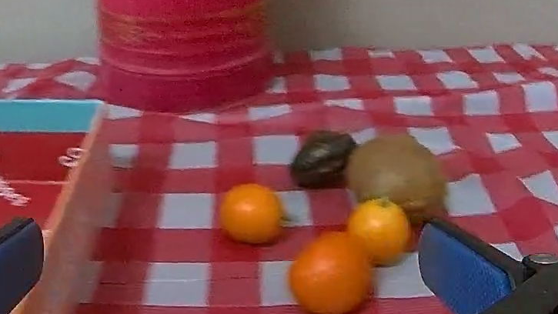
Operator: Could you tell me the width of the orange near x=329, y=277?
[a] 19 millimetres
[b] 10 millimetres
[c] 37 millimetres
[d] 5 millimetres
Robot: c
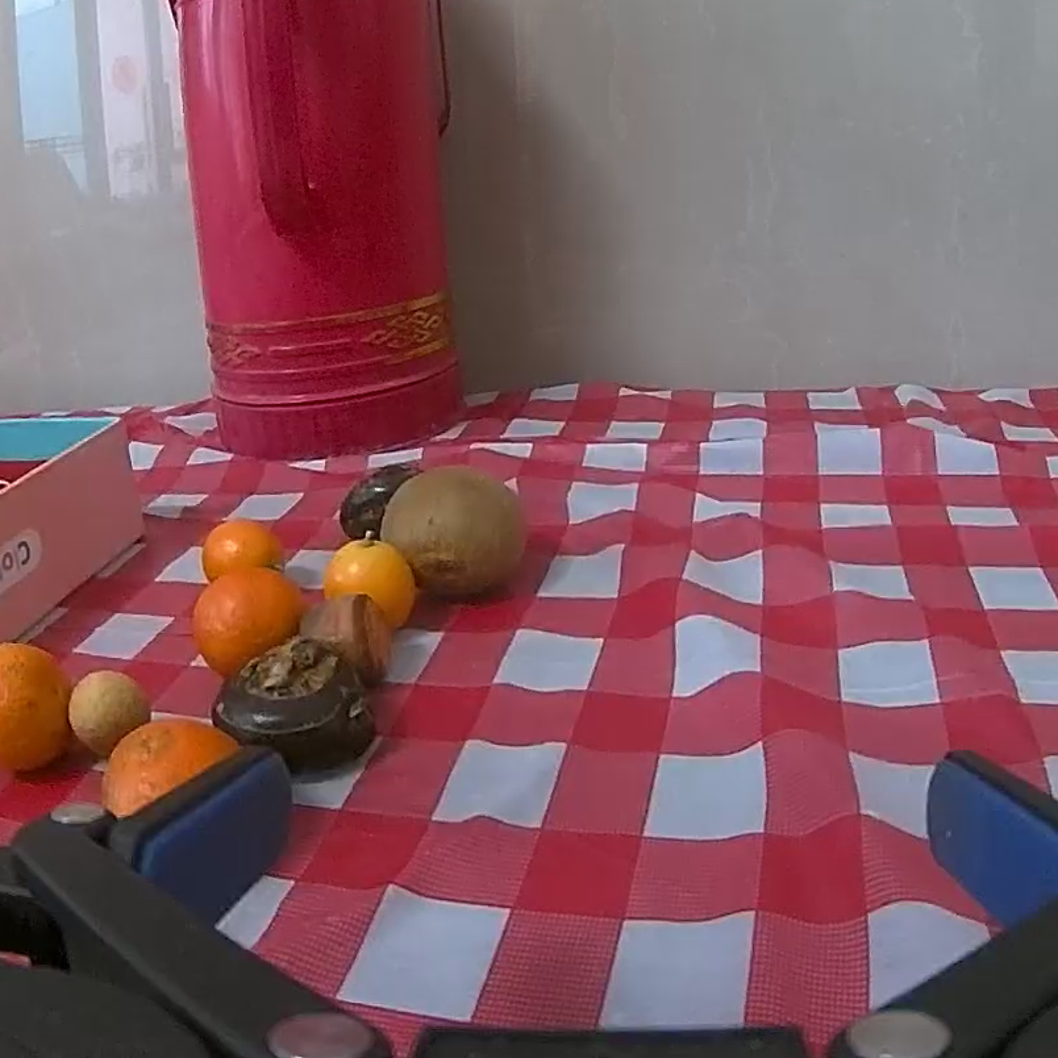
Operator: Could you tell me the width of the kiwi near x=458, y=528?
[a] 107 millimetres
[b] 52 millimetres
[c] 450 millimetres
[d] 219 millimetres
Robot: b
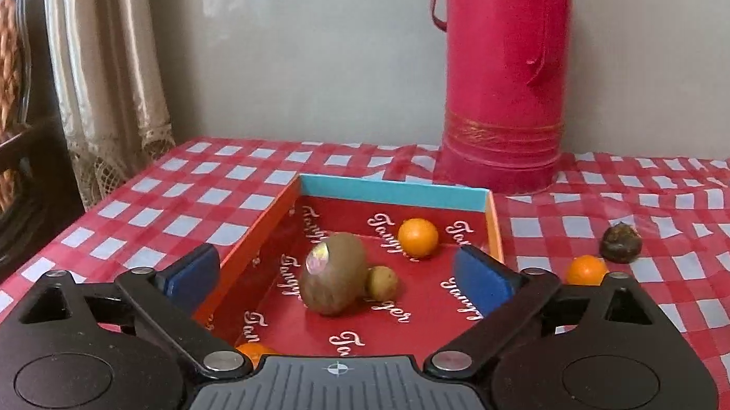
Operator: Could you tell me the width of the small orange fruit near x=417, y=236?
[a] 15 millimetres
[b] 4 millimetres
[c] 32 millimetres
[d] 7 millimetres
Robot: c
